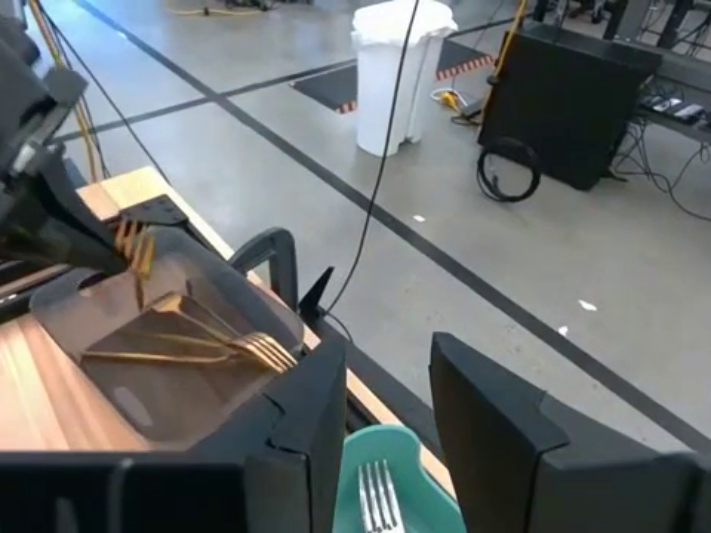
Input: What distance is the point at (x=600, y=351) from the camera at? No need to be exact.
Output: Around 62 in
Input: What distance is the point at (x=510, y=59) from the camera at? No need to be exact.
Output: Around 81 in
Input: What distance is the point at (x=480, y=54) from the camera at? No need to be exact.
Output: Around 135 in
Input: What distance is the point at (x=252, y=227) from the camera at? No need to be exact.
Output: Around 75 in
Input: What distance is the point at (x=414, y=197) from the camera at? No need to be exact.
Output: Around 84 in
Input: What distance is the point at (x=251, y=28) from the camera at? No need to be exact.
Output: Around 142 in
